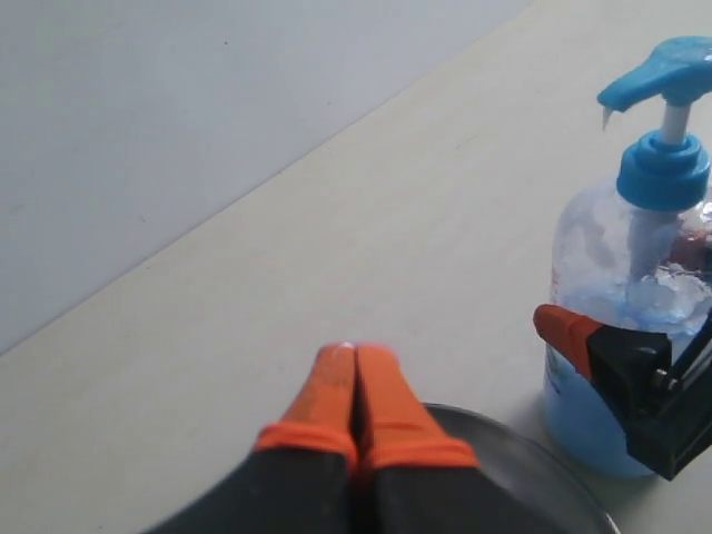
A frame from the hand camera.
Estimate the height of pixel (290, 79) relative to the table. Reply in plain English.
Its height is 9.8 centimetres.
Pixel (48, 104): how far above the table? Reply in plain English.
It's 19.1 centimetres up.
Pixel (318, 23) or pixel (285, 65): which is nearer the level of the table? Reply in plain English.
It's pixel (285, 65).
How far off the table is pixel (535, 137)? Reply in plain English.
Its height is 0.0 centimetres.
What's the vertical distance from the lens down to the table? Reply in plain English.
The camera is at 38.8 centimetres.
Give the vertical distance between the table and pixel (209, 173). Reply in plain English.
It's 5.0 centimetres up.
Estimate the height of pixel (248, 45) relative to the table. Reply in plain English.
It's 15.3 centimetres up.
